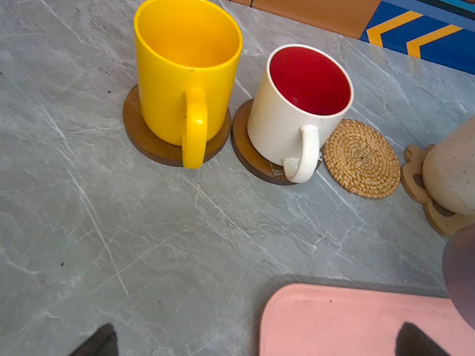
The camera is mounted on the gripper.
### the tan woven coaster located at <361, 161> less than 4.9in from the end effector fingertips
no

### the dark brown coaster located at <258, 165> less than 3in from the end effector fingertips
no

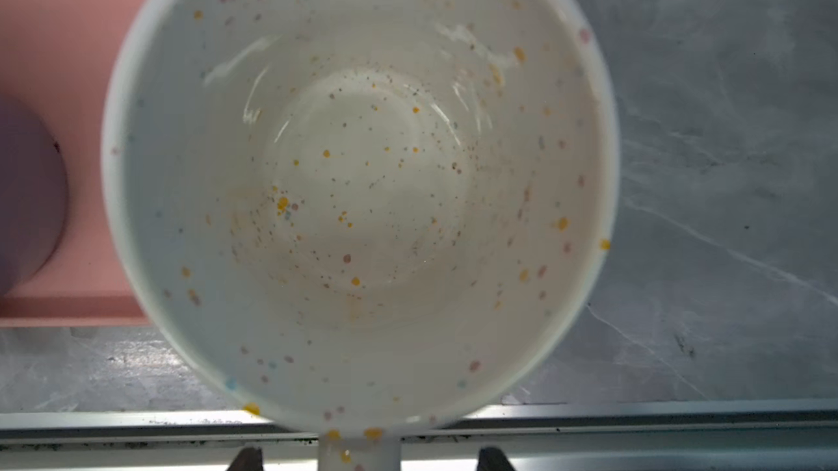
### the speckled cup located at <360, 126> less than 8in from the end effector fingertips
yes

